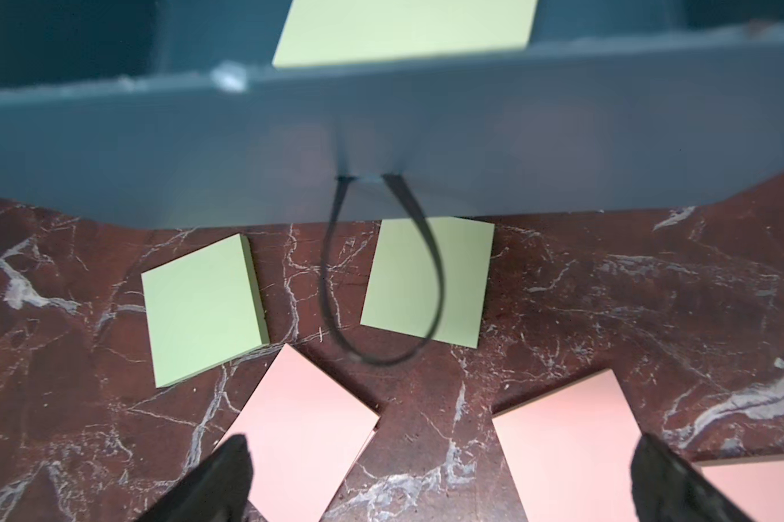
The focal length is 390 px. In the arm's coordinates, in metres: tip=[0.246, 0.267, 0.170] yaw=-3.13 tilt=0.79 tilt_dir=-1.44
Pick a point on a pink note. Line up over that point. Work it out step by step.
Pink note: pixel (569, 437)
Spot straight below the gripper: (470, 401)
Offset right in the picture ≈ 0.058 m
Offset up in the picture ≈ -0.017 m
Picture right, in the arm's axes = (cos(yaw), sin(yaw)) = (cos(-3.13), sin(-3.13)) = (-1.000, -0.012)
Picture up, in the arm's axes = (-sin(yaw), cos(yaw)) = (0.012, -1.000)
Move = offset right · picture right + offset up · picture up = 0.058 · (-1.000, -0.012) + (-0.017) · (0.012, -1.000) = (-0.058, 0.016) m
Target = tip + move = (0.246, 0.267) + (-0.058, 0.016) = (0.188, 0.283) m
Length of the move = √((-0.058)² + 0.016²) = 0.060 m
Already lined up (within 0.02 m)? 0.060 ≥ 0.02, so no
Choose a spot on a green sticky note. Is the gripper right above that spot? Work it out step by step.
Green sticky note: pixel (205, 313)
Spot straight below the gripper: (470, 401)
Offset right in the picture ≈ -0.182 m
Offset up in the picture ≈ 0.051 m
Picture right, in the arm's axes = (cos(yaw), sin(yaw)) = (cos(-3.13), sin(-3.13)) = (-1.000, -0.012)
Picture up, in the arm's axes = (-sin(yaw), cos(yaw)) = (0.012, -1.000)
Move = offset right · picture right + offset up · picture up = -0.182 · (-1.000, -0.012) + 0.051 · (0.012, -1.000) = (0.183, -0.049) m
Target = tip + move = (0.246, 0.267) + (0.183, -0.049) = (0.429, 0.218) m
Length of the move = √(0.183² + (-0.049)²) = 0.189 m
Lined up (within 0.02 m)? 0.189 ≥ 0.02, so no
